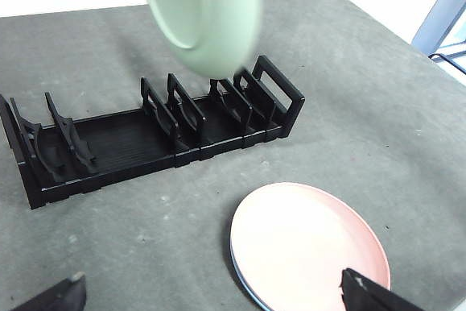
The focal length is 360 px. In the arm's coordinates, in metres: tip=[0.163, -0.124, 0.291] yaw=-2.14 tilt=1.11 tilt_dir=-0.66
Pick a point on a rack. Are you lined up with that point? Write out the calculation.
Rack: pixel (145, 134)
Spot straight below the gripper: below the image
Gap right in the image ≈ -0.064 m
Gap up in the image ≈ 0.370 m
Image right, in the arm's axes = (cos(yaw), sin(yaw)) = (cos(-2.14), sin(-2.14)) = (-0.539, -0.842)
Image up, in the arm's axes = (-sin(yaw), cos(yaw)) = (0.842, -0.539)
Move = gap right × image right + gap up × image up = -0.064 × (-0.539, -0.842) + 0.370 × (0.842, -0.539) = (0.346, -0.146) m
New position = tip + move = (0.163, -0.124) + (0.346, -0.146) = (0.509, -0.270) m
Distance to move = √(0.346² + (-0.146)²) = 0.376 m
Lined up (within 0.02 m)? 0.376 ≥ 0.02, so no
